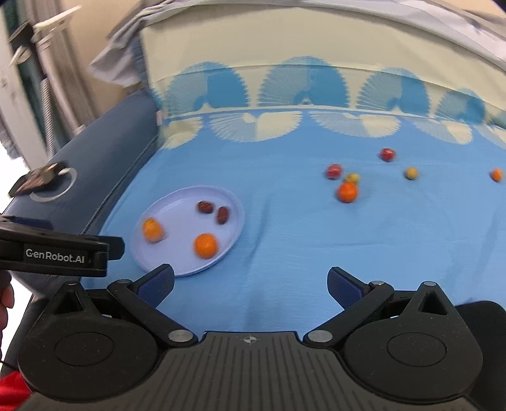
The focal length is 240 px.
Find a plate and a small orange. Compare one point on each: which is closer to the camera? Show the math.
Plate: at (174, 211), depth ≈ 44.0 cm
Small orange: at (206, 243), depth ≈ 34.8 cm
Depths: 34.8 < 44.0
Closer: small orange
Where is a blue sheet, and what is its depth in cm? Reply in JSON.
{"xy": [438, 227], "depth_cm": 31.9}
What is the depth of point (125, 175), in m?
0.524
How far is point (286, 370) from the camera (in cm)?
4.5
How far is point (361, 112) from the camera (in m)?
0.633
